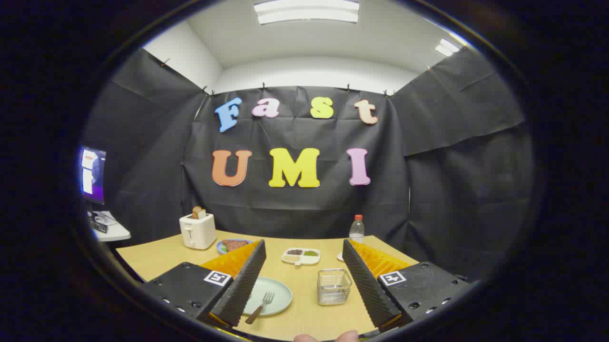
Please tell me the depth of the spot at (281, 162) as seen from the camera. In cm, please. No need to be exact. approx. 105 centimetres
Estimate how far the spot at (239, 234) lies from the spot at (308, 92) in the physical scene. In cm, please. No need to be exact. approx. 139 centimetres
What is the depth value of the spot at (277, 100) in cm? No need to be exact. approx. 116 centimetres
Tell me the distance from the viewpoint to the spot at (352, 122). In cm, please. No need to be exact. approx. 114 centimetres
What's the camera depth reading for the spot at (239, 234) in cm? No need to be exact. approx. 76 centimetres
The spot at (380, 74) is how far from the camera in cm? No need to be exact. approx. 155 centimetres
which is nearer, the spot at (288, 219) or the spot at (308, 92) the spot at (288, 219)
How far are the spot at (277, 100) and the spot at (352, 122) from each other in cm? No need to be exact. approx. 68 centimetres
